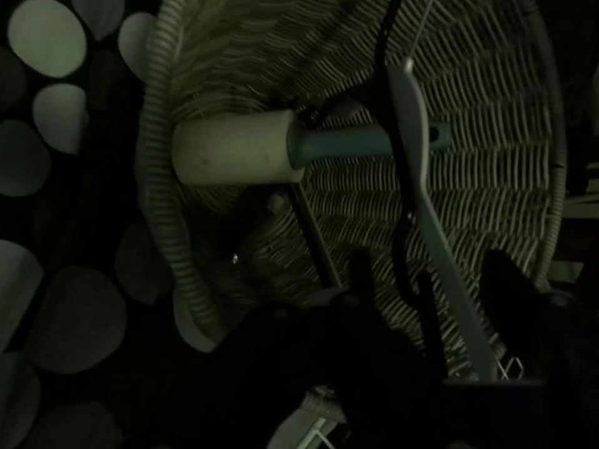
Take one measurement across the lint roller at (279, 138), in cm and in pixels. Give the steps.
Actual size ~ 6.0 cm
Opposite edges: (278, 111), (283, 183)
Size in the image = sqrt((283 - 278)**2 + (183 - 111)**2) = 72 px
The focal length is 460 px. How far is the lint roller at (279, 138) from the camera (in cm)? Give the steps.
Depth = focal length * actual size / size in the image = 460 * 6.0 / 72 = 38.3 cm
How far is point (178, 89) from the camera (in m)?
0.394
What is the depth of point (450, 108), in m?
0.370
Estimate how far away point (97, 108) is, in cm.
37.8
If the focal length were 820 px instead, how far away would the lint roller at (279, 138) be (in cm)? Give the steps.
Depth = focal length * actual size / size in the image = 820 * 6.0 / 72 = 68.3 cm
